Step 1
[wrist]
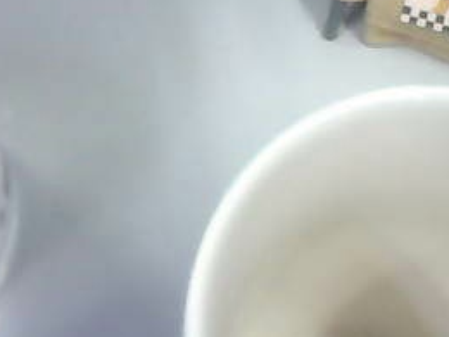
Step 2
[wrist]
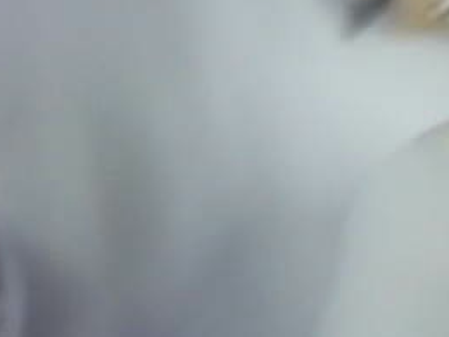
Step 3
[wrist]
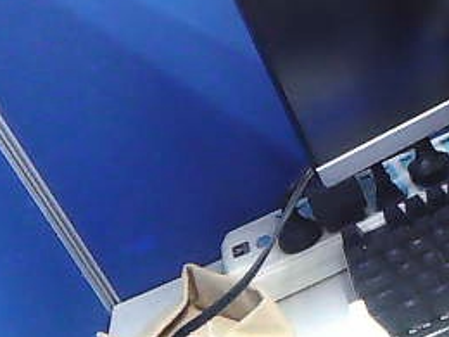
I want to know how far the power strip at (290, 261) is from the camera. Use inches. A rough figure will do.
26 inches.

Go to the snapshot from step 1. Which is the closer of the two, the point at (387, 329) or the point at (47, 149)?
The point at (387, 329).

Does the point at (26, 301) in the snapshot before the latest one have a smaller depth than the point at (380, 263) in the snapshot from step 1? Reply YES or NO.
NO.

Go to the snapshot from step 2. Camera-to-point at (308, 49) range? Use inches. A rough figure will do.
10 inches.

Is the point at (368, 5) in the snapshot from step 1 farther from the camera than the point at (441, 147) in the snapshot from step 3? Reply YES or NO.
NO.

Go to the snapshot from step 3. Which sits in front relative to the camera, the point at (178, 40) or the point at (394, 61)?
The point at (394, 61).

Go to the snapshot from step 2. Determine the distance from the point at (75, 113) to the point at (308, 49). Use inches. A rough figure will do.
3 inches.

